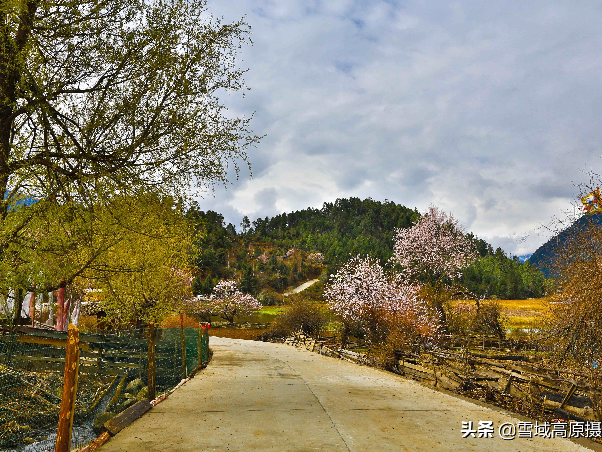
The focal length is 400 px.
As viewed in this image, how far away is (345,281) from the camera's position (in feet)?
85.3

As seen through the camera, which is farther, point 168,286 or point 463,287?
point 463,287

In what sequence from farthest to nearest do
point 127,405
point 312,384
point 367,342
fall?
point 367,342 > point 312,384 > point 127,405

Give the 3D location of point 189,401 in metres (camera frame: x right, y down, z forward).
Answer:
(-2.00, 3.15, 7.28)

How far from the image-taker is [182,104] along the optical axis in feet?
22.8

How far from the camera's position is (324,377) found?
11212 millimetres

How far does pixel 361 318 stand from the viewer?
2057 cm

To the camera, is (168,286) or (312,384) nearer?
(312,384)

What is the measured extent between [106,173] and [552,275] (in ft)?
29.3

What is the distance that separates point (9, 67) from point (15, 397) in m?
5.17

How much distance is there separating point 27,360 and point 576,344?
9052mm

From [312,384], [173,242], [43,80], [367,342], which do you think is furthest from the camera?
[367,342]

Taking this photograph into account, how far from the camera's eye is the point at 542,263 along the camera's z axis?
8755 mm

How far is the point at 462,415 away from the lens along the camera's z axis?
6.52 meters

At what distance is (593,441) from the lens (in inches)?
225

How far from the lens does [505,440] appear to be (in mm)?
5282

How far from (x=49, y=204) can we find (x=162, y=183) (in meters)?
1.72

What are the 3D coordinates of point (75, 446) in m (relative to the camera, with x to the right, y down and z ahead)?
(-3.42, 3.35, 6.22)

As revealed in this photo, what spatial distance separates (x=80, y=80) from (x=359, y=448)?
7004mm

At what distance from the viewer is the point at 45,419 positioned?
7.33 meters

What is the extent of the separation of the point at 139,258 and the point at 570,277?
423 inches

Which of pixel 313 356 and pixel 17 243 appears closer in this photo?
pixel 17 243

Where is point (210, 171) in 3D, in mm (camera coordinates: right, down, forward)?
(-1607, -958, 7177)
